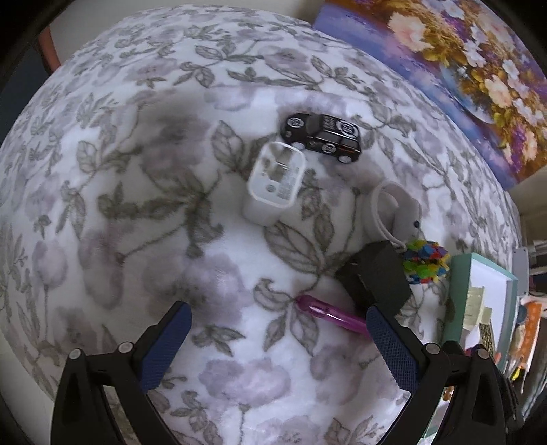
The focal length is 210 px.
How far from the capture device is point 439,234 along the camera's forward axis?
0.604 feet

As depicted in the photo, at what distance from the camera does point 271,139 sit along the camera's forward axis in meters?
0.161

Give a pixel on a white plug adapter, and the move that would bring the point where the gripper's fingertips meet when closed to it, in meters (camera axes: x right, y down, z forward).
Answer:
[275, 182], offset (-0.001, -0.067, -0.018)

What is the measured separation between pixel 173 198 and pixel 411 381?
0.174 metres

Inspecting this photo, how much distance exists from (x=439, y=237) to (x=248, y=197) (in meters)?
0.209

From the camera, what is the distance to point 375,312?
97 mm

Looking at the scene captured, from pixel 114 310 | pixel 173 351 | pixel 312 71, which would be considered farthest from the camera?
pixel 312 71

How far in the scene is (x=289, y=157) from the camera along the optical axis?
0.384 ft

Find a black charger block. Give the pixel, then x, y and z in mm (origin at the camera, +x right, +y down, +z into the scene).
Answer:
(379,274), at (70, 22, 129)

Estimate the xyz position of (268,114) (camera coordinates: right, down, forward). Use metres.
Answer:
(-0.008, -0.114, 0.165)

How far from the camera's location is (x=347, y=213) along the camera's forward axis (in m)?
0.163

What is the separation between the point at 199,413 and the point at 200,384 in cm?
3.0

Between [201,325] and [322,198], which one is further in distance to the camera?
[322,198]

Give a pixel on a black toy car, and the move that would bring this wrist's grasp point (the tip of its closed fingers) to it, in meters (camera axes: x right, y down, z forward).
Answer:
(321, 136), offset (0.035, -0.117, 0.019)

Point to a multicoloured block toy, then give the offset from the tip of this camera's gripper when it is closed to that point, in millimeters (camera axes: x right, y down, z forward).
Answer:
(426, 261), offset (127, -18, 15)

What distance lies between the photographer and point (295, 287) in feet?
0.476

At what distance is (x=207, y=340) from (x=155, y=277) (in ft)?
0.184

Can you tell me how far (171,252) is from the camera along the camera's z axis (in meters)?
0.132

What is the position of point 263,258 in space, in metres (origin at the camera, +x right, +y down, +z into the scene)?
(-0.010, 0.012, 0.144)

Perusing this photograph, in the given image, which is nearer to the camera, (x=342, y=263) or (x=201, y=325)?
(x=201, y=325)

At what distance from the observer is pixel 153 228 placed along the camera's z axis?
5.17 inches

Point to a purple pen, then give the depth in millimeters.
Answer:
(330, 313), 129 millimeters
